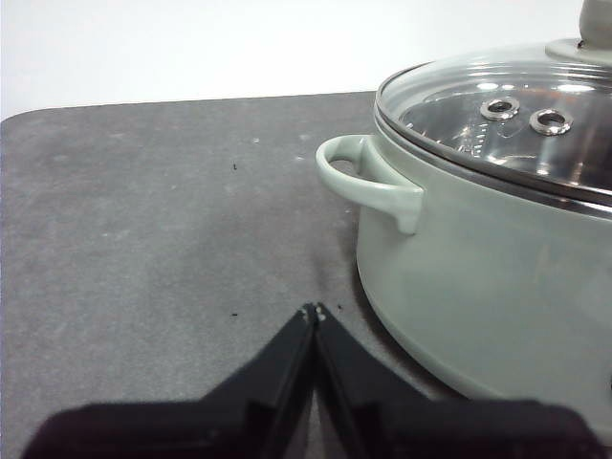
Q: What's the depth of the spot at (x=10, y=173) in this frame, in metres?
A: 0.496 m
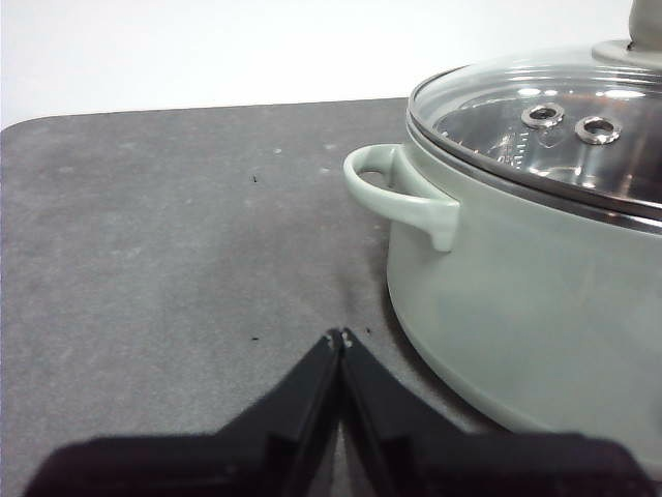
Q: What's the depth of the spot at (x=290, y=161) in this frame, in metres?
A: 0.551 m
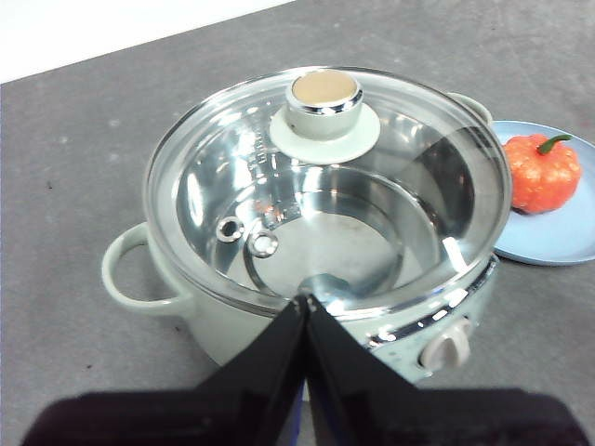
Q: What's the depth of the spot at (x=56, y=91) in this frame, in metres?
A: 0.625 m
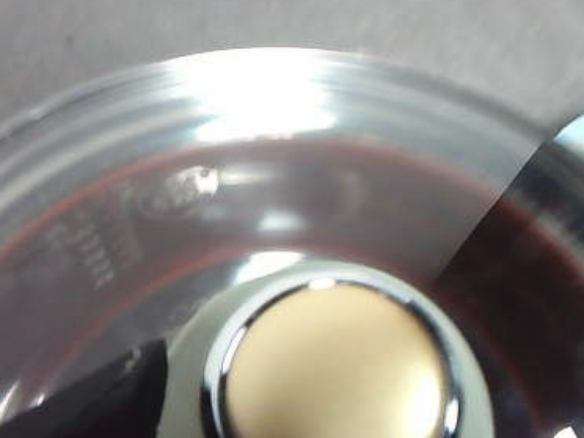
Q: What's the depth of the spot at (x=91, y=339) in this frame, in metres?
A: 0.223 m
